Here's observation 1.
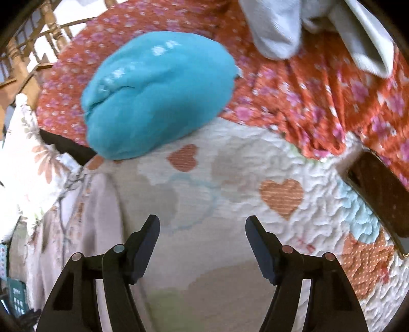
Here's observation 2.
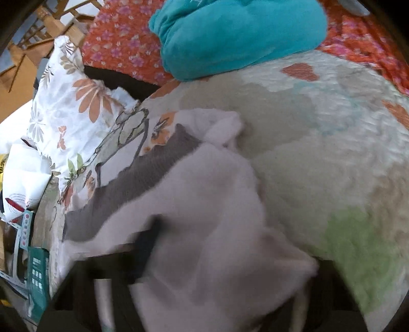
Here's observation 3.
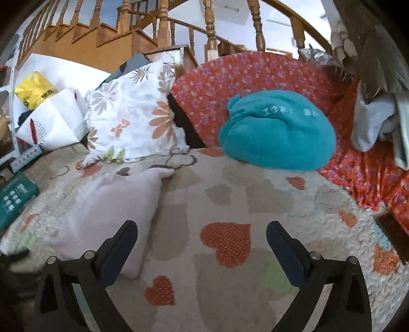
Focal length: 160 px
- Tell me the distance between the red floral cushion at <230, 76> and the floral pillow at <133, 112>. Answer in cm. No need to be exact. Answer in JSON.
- {"answer_cm": 37}
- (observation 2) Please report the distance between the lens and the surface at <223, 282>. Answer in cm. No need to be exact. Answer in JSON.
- {"answer_cm": 8}
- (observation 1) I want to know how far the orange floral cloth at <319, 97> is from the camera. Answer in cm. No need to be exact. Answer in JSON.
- {"answer_cm": 17}
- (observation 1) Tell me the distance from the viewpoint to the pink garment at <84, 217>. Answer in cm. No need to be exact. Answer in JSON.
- {"answer_cm": 26}
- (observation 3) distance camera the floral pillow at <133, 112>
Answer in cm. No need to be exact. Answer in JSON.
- {"answer_cm": 49}
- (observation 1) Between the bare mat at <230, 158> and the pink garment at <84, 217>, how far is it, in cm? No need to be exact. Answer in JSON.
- {"answer_cm": 31}
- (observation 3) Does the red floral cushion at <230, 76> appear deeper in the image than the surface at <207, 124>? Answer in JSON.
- {"answer": false}
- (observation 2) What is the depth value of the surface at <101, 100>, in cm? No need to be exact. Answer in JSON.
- {"answer_cm": 31}
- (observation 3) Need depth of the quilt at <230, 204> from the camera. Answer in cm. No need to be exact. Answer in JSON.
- {"answer_cm": 31}
